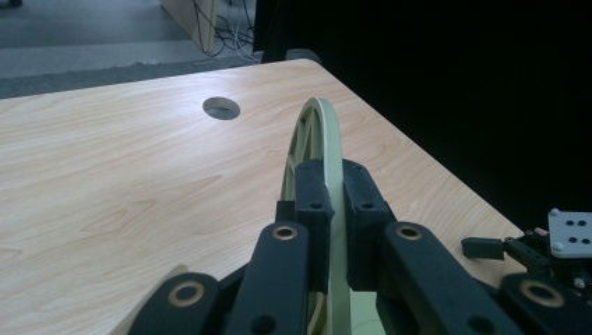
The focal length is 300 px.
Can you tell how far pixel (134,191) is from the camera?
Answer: Roughly 28.3 centimetres
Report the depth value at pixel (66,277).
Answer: Roughly 22.0 centimetres
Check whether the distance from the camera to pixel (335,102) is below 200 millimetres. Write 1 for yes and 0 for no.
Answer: 0
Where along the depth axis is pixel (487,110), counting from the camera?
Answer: Roughly 79.2 centimetres
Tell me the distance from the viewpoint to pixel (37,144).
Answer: Roughly 28.7 centimetres
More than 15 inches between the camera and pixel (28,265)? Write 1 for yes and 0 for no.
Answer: 0
